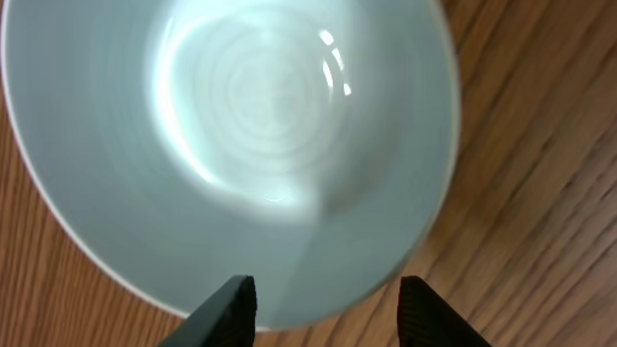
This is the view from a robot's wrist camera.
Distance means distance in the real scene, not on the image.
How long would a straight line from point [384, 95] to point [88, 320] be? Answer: About 7.4 in.
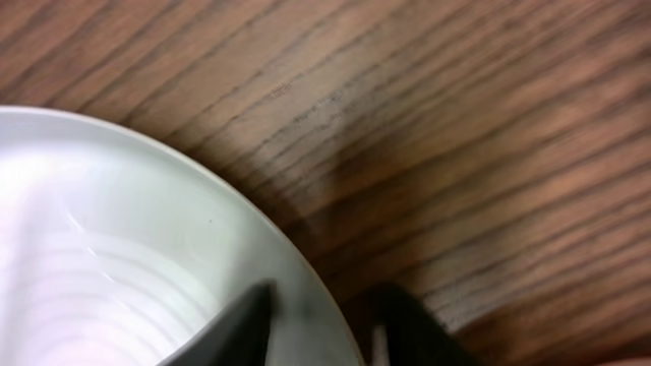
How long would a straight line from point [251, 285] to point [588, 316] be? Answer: About 3.8 in.
